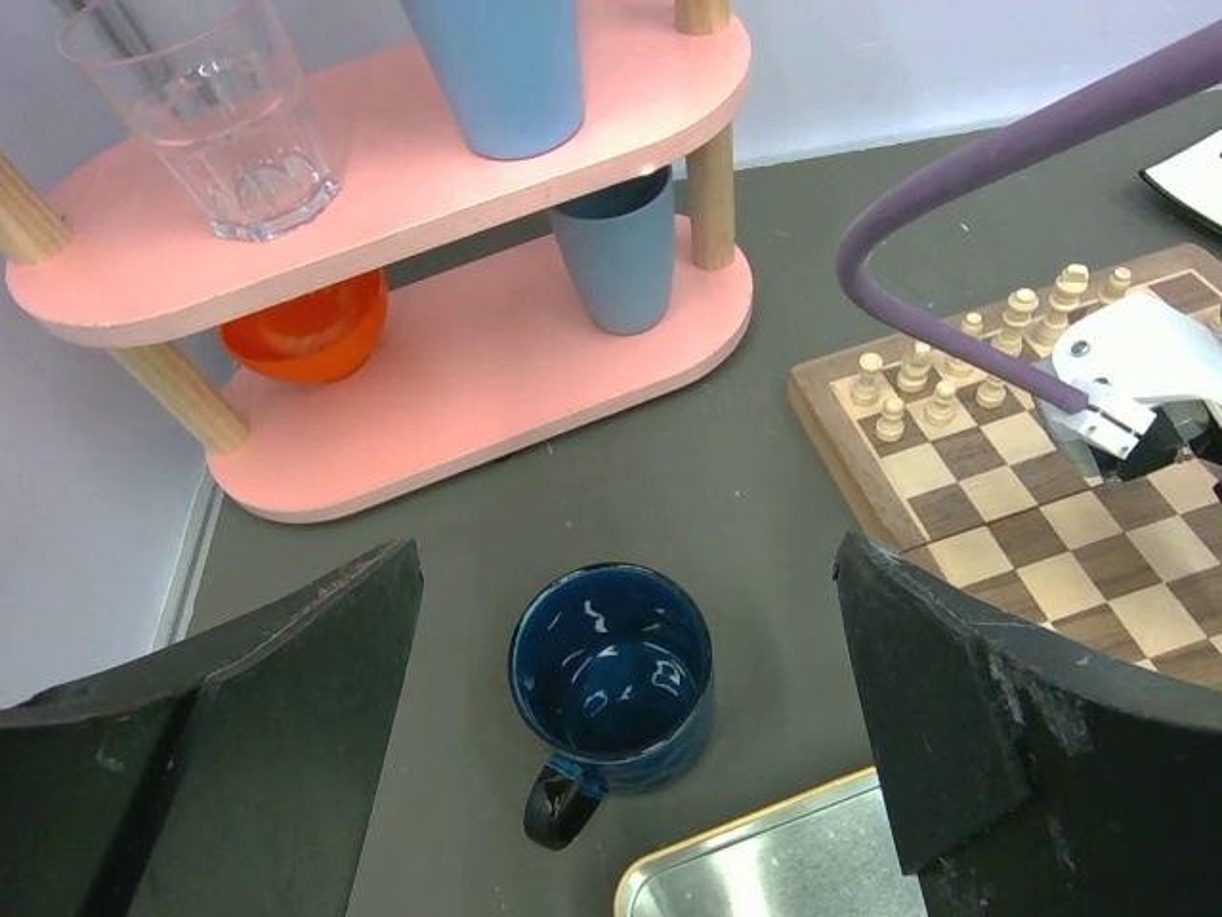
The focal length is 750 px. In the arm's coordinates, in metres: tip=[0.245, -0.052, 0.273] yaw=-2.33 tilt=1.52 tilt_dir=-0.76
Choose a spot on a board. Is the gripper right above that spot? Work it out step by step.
Board: pixel (1114, 564)
Spot straight below the gripper: (701, 829)
Gap right in the image ≈ 0.215 m
Gap up in the image ≈ 0.109 m
Image right, in the arm's axes = (cos(yaw), sin(yaw)) = (cos(-2.33), sin(-2.33)) = (-0.688, -0.725)
Image up, in the arm's axes = (-sin(yaw), cos(yaw)) = (0.725, -0.688)
Move = gap right × image right + gap up × image up = 0.215 × (-0.688, -0.725) + 0.109 × (0.725, -0.688) = (-0.069, -0.231) m
Target = tip + move = (0.245, -0.052) + (-0.069, -0.231) = (0.176, -0.283) m
Length of the move = √((-0.069)² + (-0.231)²) = 0.241 m
Lined up (within 0.02 m)? 0.241 ≥ 0.02, so no
